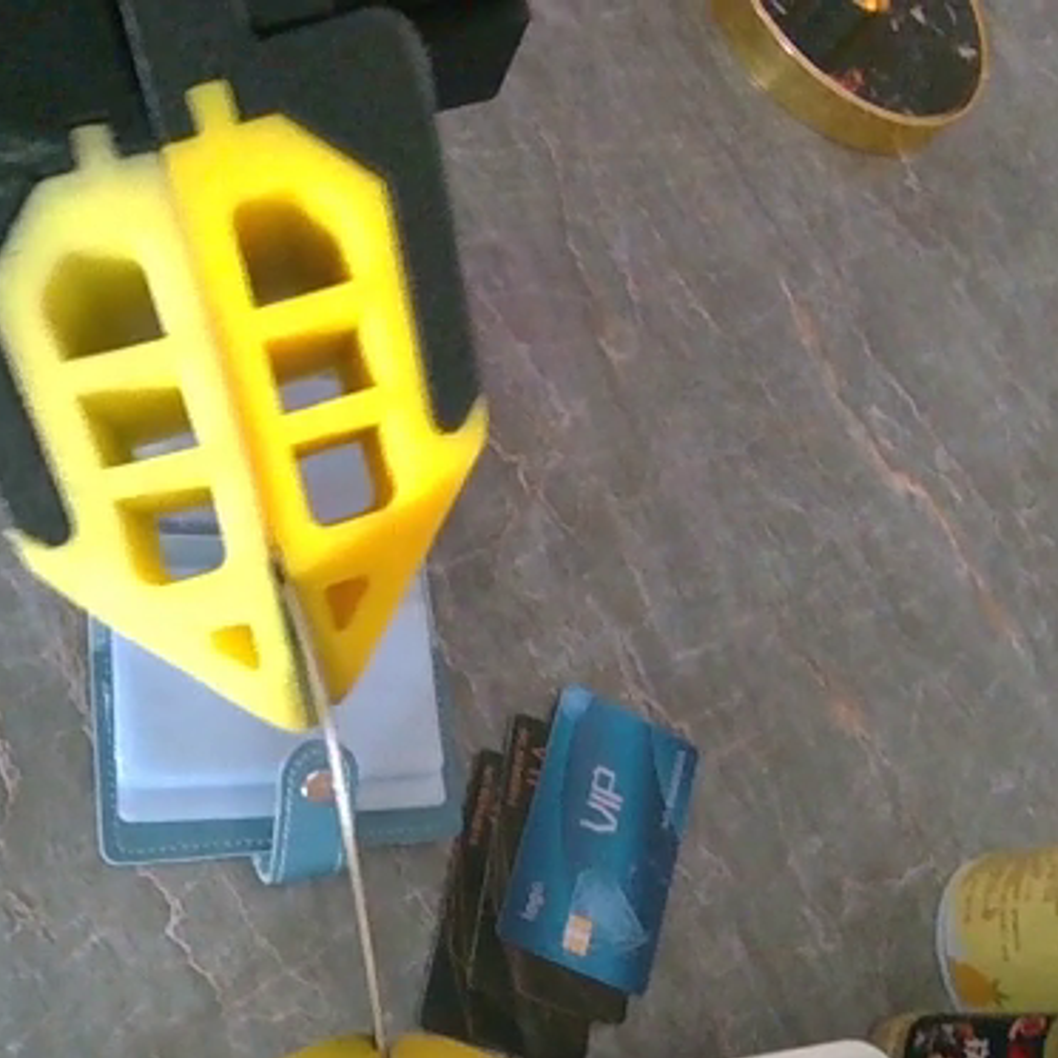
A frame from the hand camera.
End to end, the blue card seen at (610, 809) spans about 8.3 cm.
